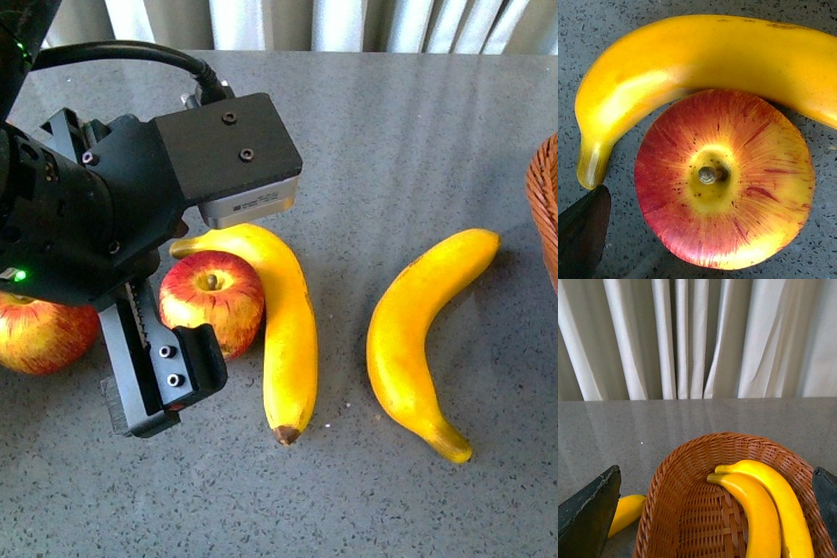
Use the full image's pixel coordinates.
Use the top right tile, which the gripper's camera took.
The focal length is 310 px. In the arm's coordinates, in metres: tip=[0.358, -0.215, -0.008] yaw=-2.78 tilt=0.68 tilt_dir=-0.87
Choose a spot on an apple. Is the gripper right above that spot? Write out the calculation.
Apple: pixel (721, 177)
Spot straight below the gripper: (734, 195)
Gap right in the picture ≈ -0.005 m
Gap up in the picture ≈ 0.005 m
Picture right, in the arm's axes = (cos(yaw), sin(yaw)) = (cos(-2.78), sin(-2.78)) = (-0.935, -0.354)
Picture up, in the arm's axes = (-sin(yaw), cos(yaw)) = (0.354, -0.935)
Move = gap right * picture right + gap up * picture up = -0.005 * (-0.935, -0.354) + 0.005 * (0.354, -0.935) = (0.006, -0.003) m
Target = tip + move = (0.358, -0.215) + (0.006, -0.003) = (0.364, -0.218) m
Length of the move = sqrt(0.006^2 + (-0.003)^2) = 0.007 m
Lined up (within 0.02 m)? 0.007 < 0.02, so yes
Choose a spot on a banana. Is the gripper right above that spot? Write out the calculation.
Banana: pixel (768, 72)
Spot straight below the gripper: (734, 195)
Gap right in the picture ≈ 0.010 m
Gap up in the picture ≈ 0.047 m
Picture right, in the arm's axes = (cos(yaw), sin(yaw)) = (cos(-2.78), sin(-2.78)) = (-0.935, -0.354)
Picture up, in the arm's axes = (-sin(yaw), cos(yaw)) = (0.354, -0.935)
Move = gap right * picture right + gap up * picture up = 0.010 * (-0.935, -0.354) + 0.047 * (0.354, -0.935) = (0.007, -0.047) m
Target = tip + move = (0.358, -0.215) + (0.007, -0.047) = (0.365, -0.262) m
Length of the move = sqrt(0.007^2 + (-0.047)^2) = 0.048 m
Lined up (within 0.02 m)? 0.048 >= 0.02, so no
